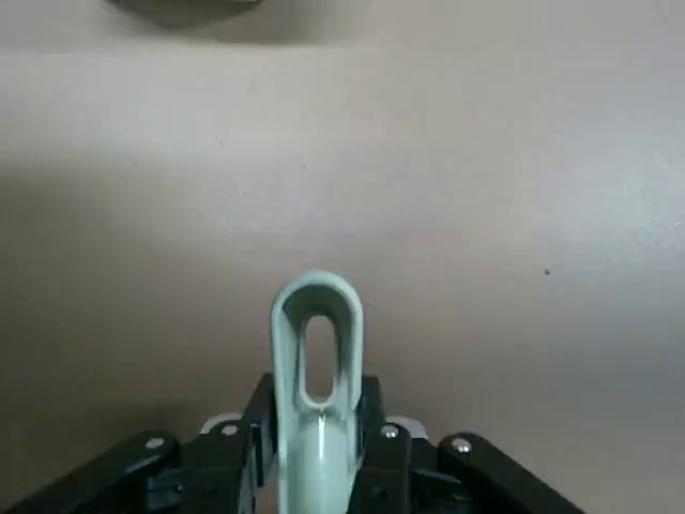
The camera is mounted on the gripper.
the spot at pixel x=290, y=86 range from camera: 29.6 centimeters
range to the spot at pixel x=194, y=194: 27.6 centimeters
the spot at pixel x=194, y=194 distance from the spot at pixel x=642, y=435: 31.7 centimeters
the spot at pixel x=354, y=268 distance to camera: 26.7 centimeters
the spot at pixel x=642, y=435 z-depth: 24.6 centimeters
